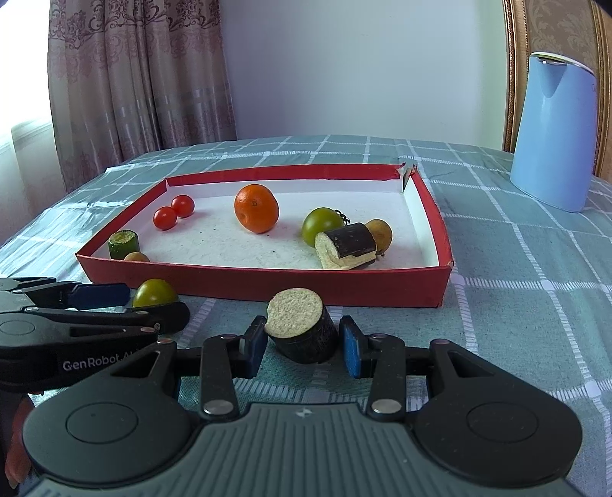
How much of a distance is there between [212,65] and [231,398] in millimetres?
1481

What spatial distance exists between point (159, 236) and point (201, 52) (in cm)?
122.4

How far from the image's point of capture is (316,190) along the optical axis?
331mm

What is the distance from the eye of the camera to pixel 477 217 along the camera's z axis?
0.271 meters

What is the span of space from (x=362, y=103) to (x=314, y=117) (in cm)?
22.4

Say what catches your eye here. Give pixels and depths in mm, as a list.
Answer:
- eggplant chunk (300, 331): 122 mm

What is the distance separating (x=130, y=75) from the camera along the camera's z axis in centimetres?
74.4

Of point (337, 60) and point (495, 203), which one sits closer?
point (495, 203)

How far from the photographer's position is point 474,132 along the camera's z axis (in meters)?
0.836

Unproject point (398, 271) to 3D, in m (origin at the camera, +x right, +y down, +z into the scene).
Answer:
(0.056, 0.010, 0.160)

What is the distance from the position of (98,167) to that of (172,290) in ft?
3.282

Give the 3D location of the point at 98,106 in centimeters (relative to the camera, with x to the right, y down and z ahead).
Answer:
(-73.4, -53.1, 73.1)

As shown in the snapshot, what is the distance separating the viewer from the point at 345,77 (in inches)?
38.01

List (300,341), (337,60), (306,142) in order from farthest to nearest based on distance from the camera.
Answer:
(337,60) → (306,142) → (300,341)

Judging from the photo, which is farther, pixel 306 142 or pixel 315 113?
pixel 315 113

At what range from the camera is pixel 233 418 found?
0.055 metres

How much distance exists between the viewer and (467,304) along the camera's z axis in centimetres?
17.4

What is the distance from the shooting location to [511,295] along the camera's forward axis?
6.81 inches
